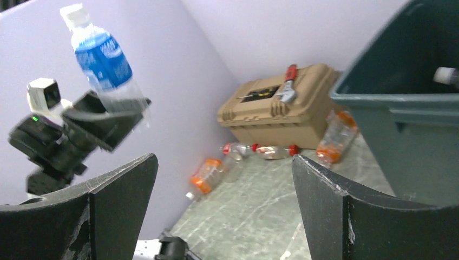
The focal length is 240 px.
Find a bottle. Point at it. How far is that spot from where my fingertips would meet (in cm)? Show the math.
Where the fingertips would meet: at (224, 158), depth ≈ 14.9 cm
Bottle: at (341, 132), depth ≈ 73.4 cm
Ahead = object depth - fingertip depth = 73.4 - 14.9 = 58.5 cm
Right of the fingertips ≈ 34.5 cm
Down from the fingertips ≈ -0.8 cm
Straight-line distance = √(ahead² + right² + down²) = √(58.5² + 34.5² + (-0.8)²) = 67.9 cm
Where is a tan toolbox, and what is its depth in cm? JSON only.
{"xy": [265, 122], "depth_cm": 79.1}
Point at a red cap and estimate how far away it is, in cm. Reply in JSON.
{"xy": [294, 149], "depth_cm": 81.3}
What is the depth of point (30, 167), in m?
0.71
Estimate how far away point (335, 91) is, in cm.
36.1
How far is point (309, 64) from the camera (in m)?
0.87
